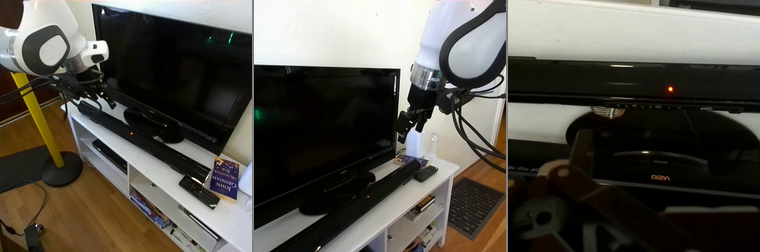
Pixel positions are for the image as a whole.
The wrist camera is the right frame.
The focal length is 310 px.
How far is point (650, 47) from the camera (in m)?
0.525
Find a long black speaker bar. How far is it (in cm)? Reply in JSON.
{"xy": [566, 79], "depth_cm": 51.2}
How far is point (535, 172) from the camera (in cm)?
56.5
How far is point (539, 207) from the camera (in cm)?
11.1
